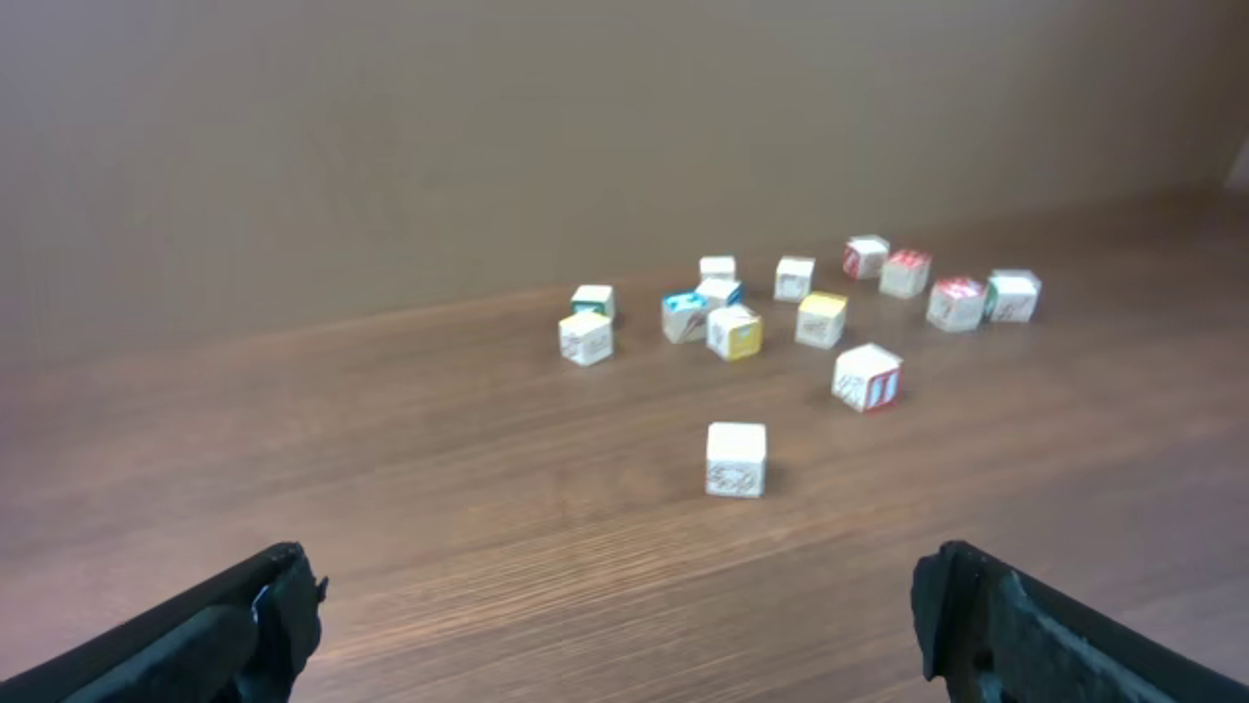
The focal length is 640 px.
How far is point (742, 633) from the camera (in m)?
0.28
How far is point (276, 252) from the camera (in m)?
0.56
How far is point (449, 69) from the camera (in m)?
0.53
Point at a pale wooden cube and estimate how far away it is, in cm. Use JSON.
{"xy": [734, 438], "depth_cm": 36.1}
